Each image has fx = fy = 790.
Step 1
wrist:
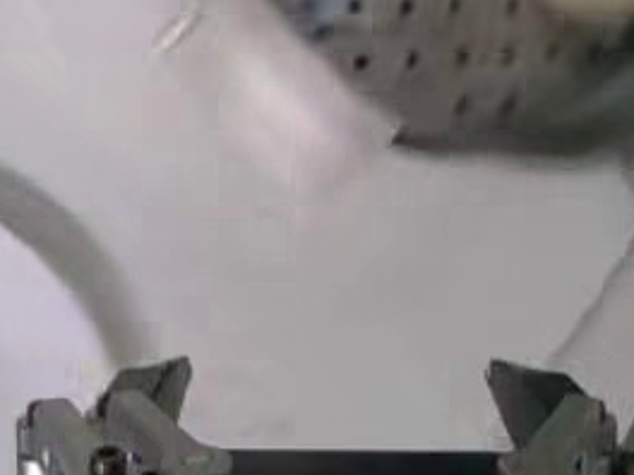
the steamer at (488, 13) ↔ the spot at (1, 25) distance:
26.0 cm.
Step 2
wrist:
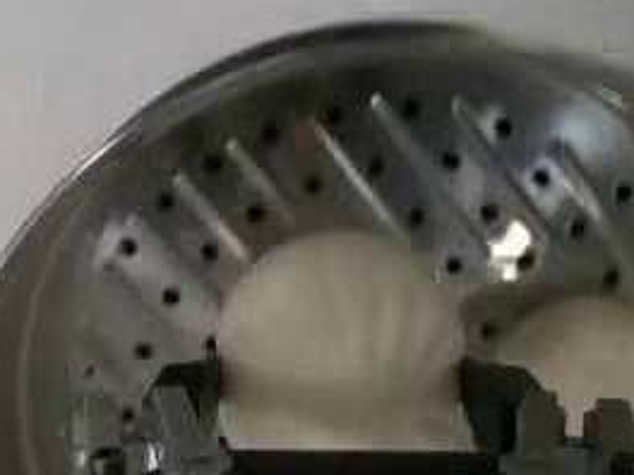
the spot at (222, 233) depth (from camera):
29.3 cm.
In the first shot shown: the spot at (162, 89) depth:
45.3 cm.
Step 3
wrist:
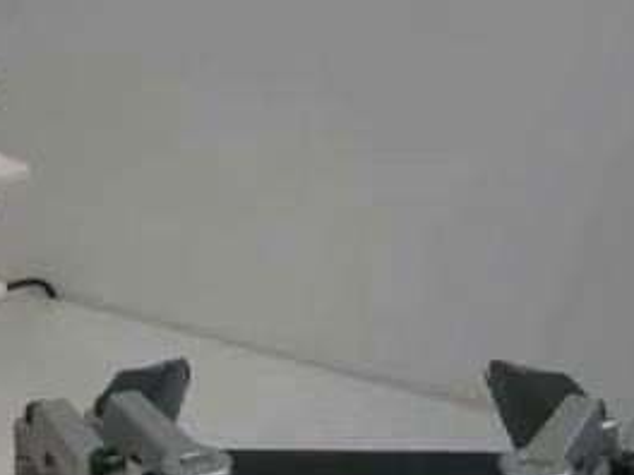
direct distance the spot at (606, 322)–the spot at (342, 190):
22.0 cm.
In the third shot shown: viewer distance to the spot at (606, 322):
58.4 cm.
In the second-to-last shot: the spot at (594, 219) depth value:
30.1 cm.
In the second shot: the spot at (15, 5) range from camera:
40.3 cm.
